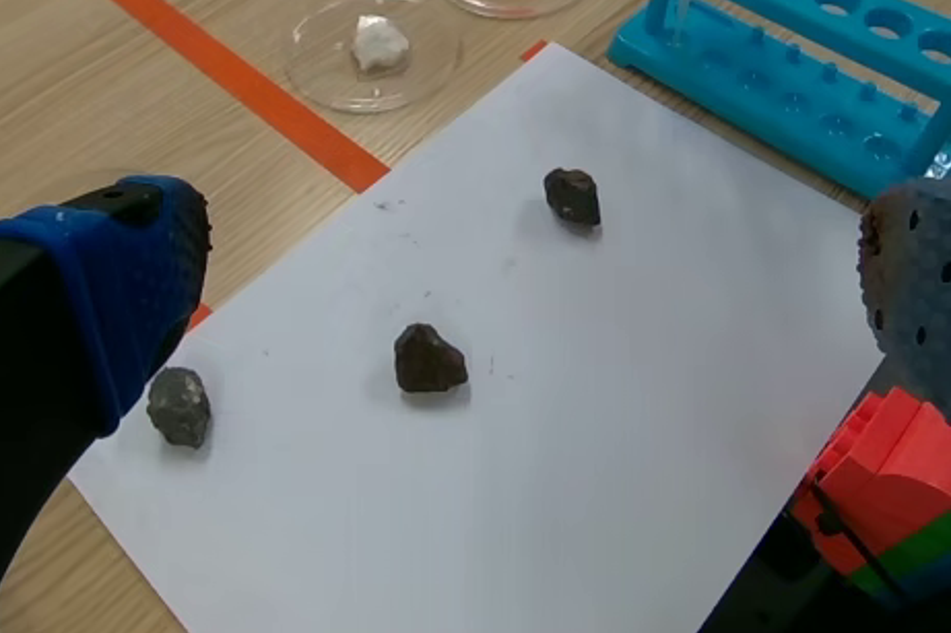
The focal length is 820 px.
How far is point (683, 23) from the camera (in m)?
0.39
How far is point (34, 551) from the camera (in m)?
0.27
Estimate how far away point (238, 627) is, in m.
0.26
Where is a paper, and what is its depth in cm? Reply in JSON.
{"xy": [663, 324], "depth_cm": 32.2}
